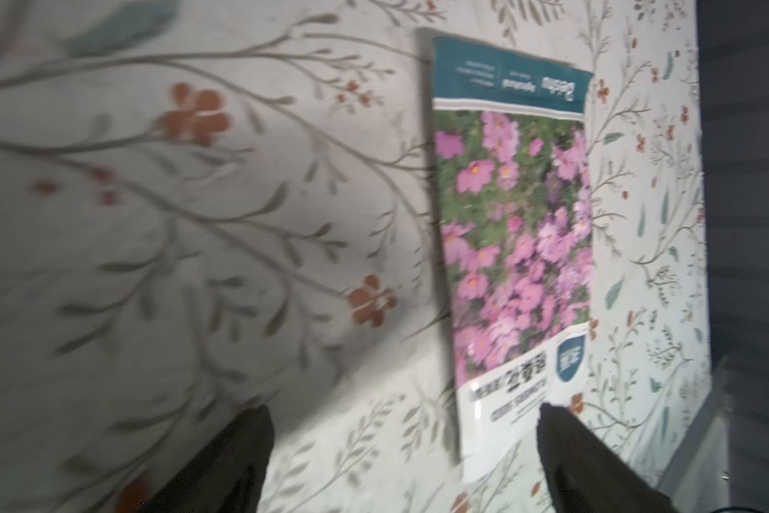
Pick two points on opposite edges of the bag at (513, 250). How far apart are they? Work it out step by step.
Physical span ≈ 16.9 cm
Endpoints: (512, 53), (514, 443)
Span in the image = √((514 − 512)² + (443 − 53)²) = 390 px
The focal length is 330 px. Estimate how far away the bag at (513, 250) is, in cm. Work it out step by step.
Depth = focal length × physical span / span in the image = 330 × 16.9 / 390 = 14.3 cm
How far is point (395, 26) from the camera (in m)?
0.121
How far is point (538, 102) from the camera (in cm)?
15.5
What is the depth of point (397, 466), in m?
0.129
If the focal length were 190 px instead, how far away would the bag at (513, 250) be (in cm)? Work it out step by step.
Depth = focal length × physical span / span in the image = 190 × 16.9 / 390 = 8.2 cm
